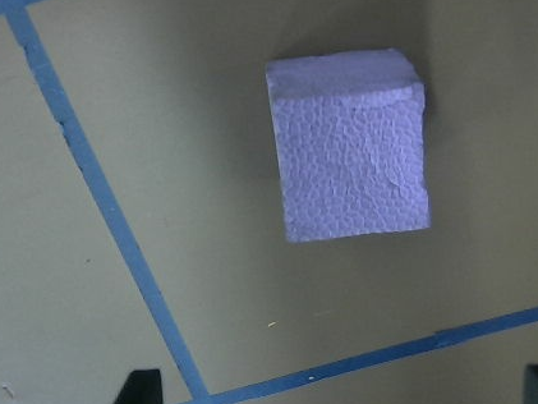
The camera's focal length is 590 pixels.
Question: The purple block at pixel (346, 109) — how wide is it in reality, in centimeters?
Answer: 5.2 centimeters

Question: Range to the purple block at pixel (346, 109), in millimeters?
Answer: 208 millimeters

